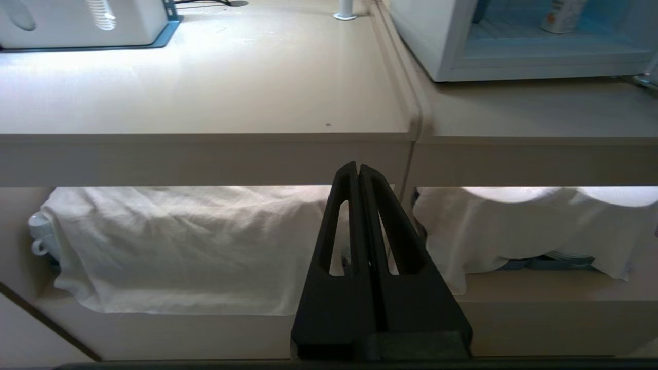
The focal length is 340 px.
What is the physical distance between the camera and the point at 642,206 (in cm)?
69.5

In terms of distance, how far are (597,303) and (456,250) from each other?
396mm

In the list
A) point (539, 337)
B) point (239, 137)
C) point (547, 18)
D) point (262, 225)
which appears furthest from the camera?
point (539, 337)

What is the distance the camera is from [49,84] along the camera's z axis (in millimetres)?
537

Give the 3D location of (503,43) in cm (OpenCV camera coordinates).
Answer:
(28.3, -23.7, 53.4)

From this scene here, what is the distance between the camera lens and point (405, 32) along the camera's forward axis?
641 mm

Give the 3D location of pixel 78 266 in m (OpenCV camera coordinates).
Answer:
(-0.595, 0.184, 0.792)

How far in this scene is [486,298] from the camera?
0.81 meters

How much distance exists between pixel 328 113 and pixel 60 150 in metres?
0.37

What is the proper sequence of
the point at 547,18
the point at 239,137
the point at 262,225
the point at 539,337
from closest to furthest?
1. the point at 239,137
2. the point at 547,18
3. the point at 262,225
4. the point at 539,337

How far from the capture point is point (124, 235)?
77.1cm

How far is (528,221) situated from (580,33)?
38.0 centimetres

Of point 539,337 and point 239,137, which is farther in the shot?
point 539,337

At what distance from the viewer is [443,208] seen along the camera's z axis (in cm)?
79.3

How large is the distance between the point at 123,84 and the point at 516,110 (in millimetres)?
615

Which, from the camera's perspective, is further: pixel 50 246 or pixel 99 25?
pixel 50 246

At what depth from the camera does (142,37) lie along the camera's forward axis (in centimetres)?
63.7

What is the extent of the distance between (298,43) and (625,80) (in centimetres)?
58.4

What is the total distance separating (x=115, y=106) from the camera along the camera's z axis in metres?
0.49

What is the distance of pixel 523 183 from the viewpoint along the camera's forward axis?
51.0 cm

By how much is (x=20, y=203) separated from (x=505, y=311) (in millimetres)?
1173

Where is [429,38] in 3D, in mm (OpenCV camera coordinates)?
(163, -243, 531)
